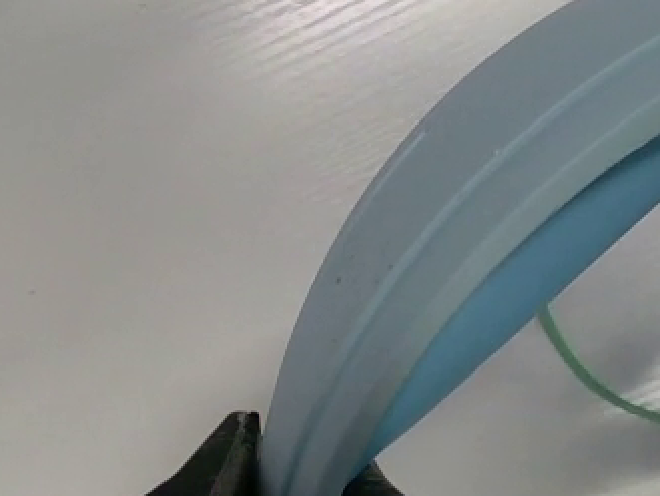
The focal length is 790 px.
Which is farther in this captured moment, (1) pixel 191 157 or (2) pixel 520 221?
(1) pixel 191 157

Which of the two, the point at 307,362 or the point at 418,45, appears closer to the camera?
the point at 307,362

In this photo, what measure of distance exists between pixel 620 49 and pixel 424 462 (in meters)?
0.215

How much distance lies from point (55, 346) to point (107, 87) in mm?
92

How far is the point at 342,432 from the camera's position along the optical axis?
94 mm

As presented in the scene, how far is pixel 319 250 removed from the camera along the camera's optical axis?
11.08 inches

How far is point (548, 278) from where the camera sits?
0.352 feet

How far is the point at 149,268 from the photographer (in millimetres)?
278

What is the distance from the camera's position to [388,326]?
0.093 meters

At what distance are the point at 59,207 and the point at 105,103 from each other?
39 millimetres

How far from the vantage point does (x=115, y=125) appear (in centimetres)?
27.7

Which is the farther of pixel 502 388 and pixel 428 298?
pixel 502 388

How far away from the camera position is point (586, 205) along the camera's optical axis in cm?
10.5

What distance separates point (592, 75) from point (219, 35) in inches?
8.01

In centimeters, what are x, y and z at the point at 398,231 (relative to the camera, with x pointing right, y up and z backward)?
(0.9, 0.2, -10.0)

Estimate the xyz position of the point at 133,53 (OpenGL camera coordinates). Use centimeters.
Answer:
(-6.7, 6.6, -27.7)

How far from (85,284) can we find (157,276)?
26 mm

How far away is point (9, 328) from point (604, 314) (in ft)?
0.706

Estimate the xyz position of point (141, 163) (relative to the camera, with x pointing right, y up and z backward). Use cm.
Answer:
(-6.6, 2.9, -27.8)

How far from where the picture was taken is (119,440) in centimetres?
27.9

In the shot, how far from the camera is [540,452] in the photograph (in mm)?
287
